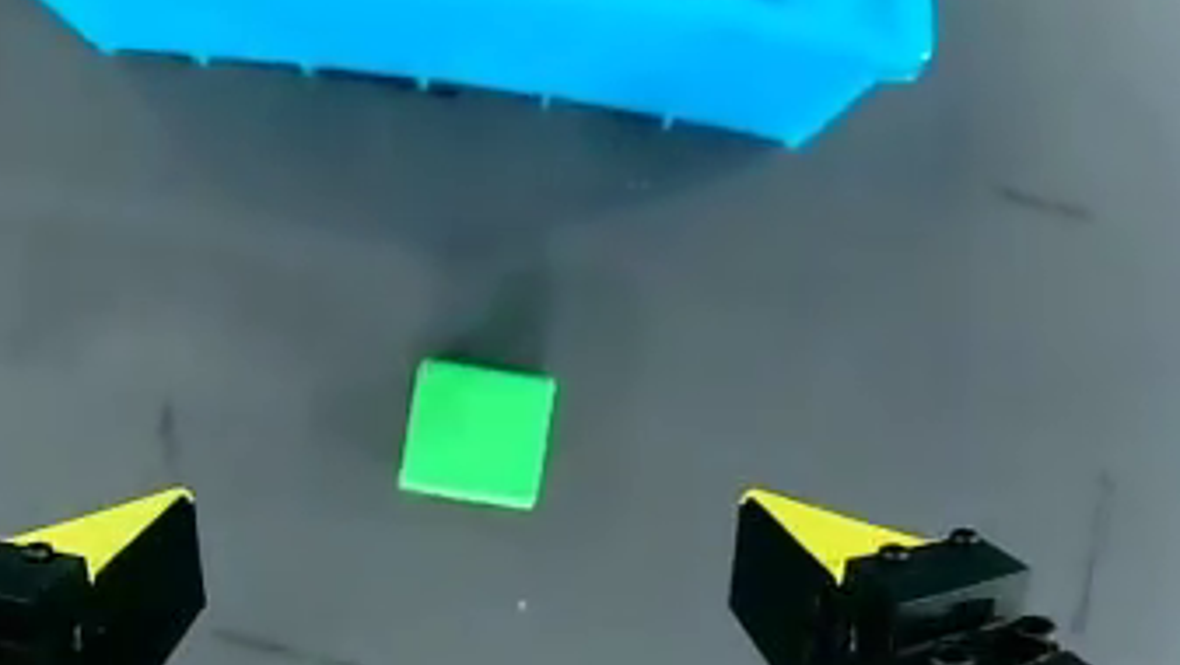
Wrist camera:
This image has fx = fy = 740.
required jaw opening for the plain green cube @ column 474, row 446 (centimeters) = 3.1
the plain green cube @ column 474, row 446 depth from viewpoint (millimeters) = 159
